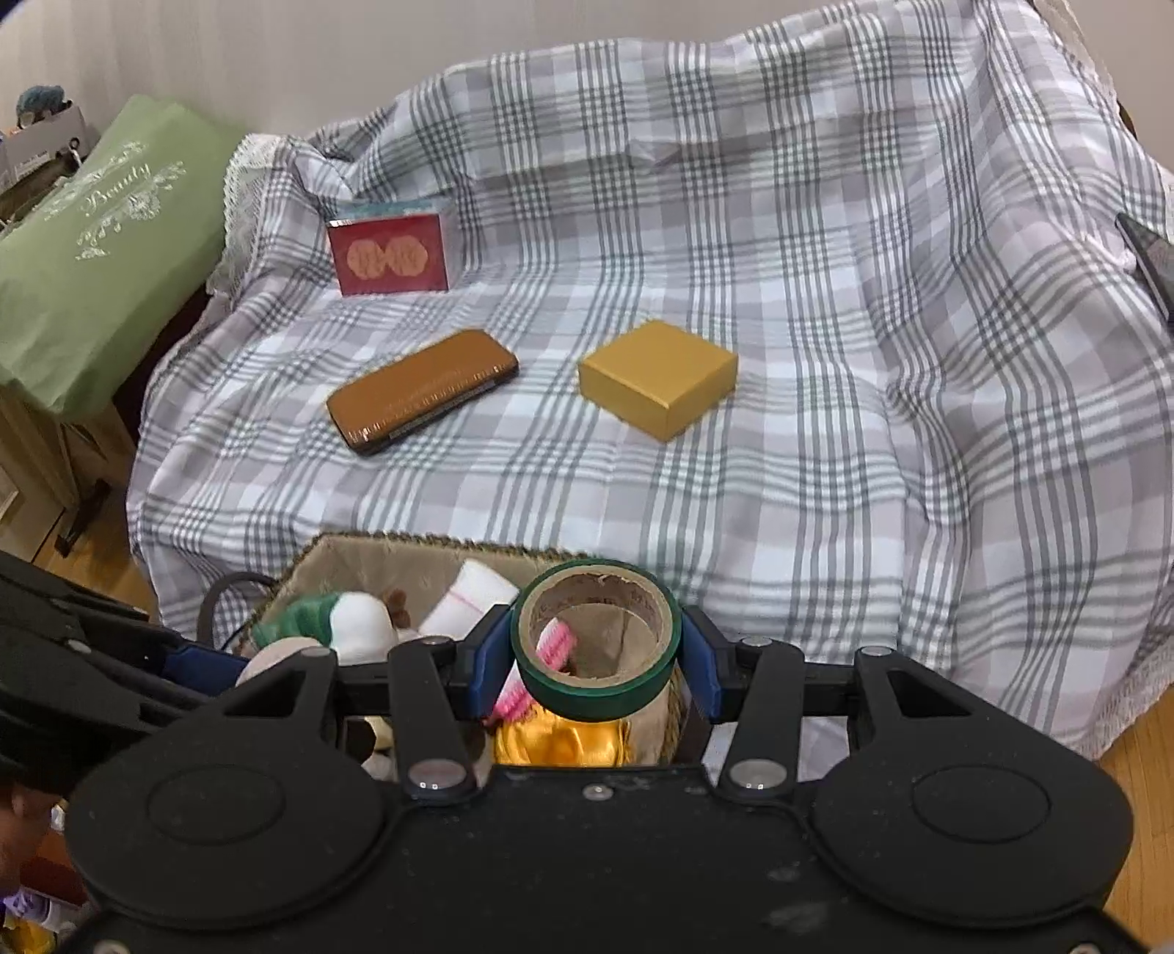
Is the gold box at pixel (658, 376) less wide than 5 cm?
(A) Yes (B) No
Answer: B
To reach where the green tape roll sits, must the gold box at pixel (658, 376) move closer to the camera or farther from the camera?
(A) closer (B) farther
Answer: A
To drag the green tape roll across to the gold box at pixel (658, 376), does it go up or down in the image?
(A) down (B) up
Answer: B
